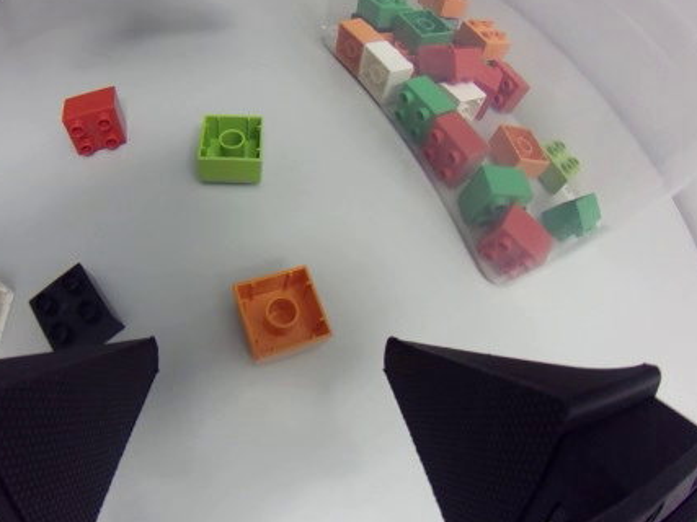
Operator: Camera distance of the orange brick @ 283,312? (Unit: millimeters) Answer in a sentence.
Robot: Relative to the camera, the orange brick @ 283,312 sits at a depth of 148 mm.
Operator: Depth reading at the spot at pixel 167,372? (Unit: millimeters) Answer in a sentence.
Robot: The spot at pixel 167,372 lies at roughly 140 mm from the camera.
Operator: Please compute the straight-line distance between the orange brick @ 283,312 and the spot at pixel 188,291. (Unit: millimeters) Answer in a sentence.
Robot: The direct distance between the orange brick @ 283,312 and the spot at pixel 188,291 works out to 47 mm.
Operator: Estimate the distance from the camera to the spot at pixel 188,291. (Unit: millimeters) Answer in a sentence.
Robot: Measured from the camera, the spot at pixel 188,291 is 157 mm away.
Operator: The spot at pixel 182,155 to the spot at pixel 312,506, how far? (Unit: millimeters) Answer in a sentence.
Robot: The vector from the spot at pixel 182,155 to the spot at pixel 312,506 has a length of 190 mm.
